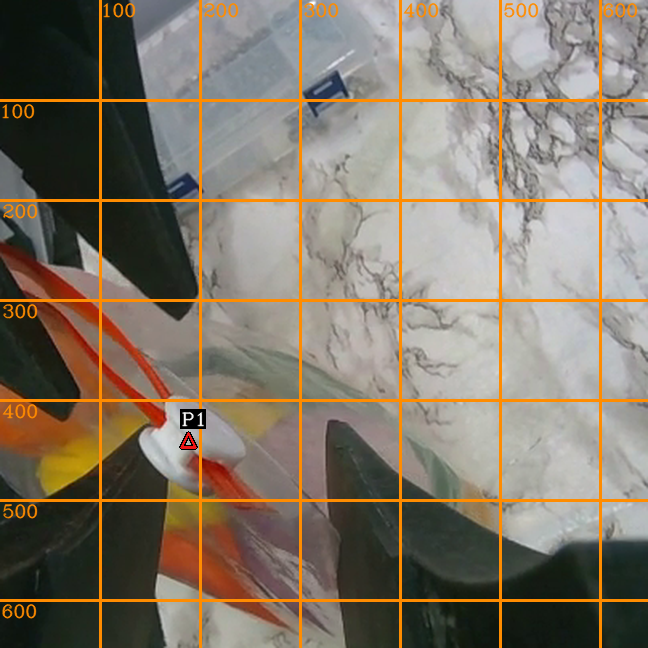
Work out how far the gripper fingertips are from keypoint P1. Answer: Keypoint P1 is 4.4 centimeters away.
